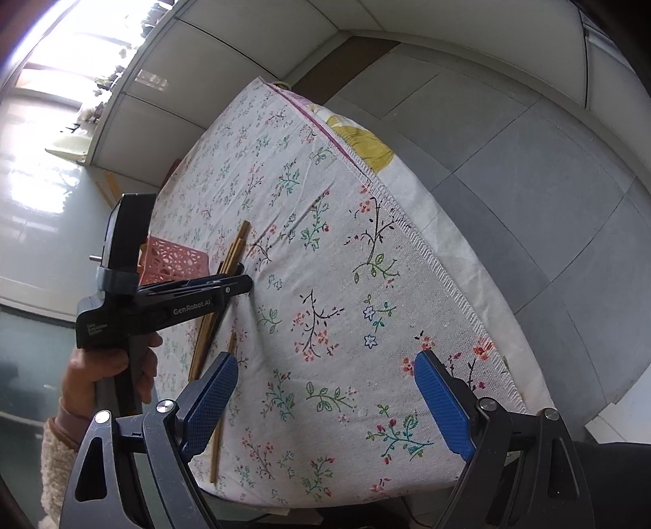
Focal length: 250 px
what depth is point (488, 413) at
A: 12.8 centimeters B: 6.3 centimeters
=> B
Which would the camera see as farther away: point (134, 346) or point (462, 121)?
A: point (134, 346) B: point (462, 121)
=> B
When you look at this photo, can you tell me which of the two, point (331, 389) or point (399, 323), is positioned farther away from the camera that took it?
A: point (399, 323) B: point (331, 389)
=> B
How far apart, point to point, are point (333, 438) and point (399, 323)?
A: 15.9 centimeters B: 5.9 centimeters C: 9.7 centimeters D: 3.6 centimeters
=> C
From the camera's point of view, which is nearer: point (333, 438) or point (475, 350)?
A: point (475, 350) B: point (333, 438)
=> A
